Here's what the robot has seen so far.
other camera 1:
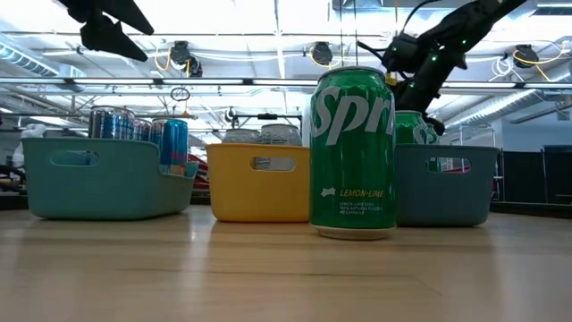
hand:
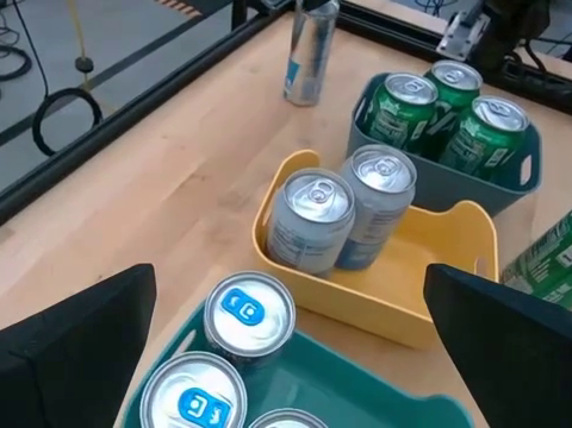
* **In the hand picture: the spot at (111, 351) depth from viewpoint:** 81 millimeters
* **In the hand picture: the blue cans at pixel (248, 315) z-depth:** 213 millimeters
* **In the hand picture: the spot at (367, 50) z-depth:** 702 millimeters
